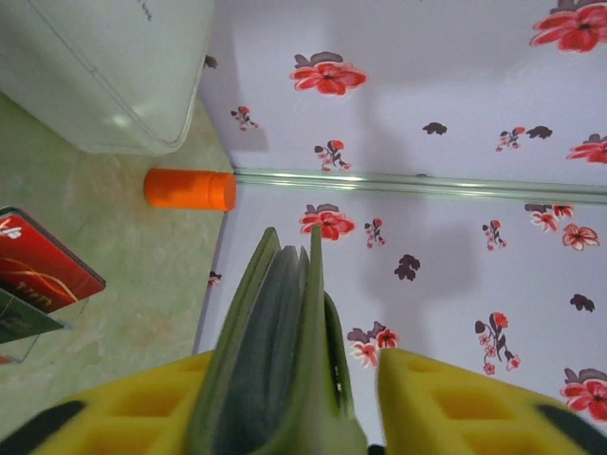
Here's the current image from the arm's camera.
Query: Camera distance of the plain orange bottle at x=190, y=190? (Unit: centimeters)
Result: Somewhere near 47.7 cm.
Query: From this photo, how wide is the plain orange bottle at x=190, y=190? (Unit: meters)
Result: About 0.051 m.
